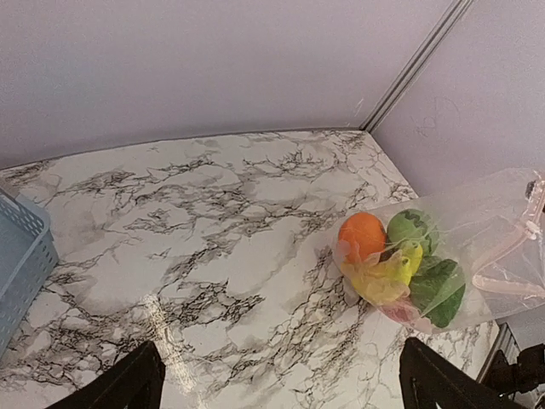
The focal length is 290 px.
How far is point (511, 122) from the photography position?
51.5 cm

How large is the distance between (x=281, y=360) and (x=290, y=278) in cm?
12.7

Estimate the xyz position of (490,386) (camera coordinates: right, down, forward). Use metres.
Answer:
(0.470, 0.390, 0.433)

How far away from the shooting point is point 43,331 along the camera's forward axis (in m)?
0.238

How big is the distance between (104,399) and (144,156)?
0.451m

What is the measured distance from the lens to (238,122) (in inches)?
22.56

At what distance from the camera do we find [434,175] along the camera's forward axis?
71.4 cm

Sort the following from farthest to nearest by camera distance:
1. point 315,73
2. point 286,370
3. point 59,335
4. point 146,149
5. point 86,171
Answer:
point 315,73
point 146,149
point 86,171
point 286,370
point 59,335

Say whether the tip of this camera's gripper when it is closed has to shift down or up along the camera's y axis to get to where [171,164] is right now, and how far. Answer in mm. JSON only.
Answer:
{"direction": "up", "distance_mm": 130}

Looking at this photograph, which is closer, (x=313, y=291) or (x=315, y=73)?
(x=313, y=291)

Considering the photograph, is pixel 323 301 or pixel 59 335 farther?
pixel 323 301

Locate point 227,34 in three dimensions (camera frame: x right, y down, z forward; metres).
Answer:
(-0.079, -0.276, 0.390)

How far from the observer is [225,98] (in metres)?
0.503

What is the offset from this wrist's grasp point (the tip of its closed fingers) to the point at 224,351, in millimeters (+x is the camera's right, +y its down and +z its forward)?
(-67, 122, 231)

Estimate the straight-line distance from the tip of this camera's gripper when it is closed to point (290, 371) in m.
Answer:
0.293

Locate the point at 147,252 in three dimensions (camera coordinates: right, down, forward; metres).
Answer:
(-0.175, 0.057, 0.357)

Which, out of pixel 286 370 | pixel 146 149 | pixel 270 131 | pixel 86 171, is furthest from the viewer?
pixel 270 131

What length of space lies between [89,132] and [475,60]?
0.866m

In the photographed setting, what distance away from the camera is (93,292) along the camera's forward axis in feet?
0.967

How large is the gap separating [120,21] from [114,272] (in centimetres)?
33.1

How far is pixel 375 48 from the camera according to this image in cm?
57.0

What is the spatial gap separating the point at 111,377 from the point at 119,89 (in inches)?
16.95

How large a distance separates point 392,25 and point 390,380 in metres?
0.708

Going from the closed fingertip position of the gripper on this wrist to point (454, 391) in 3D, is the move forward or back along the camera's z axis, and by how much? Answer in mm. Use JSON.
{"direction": "back", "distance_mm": 37}

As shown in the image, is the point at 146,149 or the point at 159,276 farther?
the point at 146,149

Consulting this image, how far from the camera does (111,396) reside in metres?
0.059

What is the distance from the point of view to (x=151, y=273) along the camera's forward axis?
34.3 cm
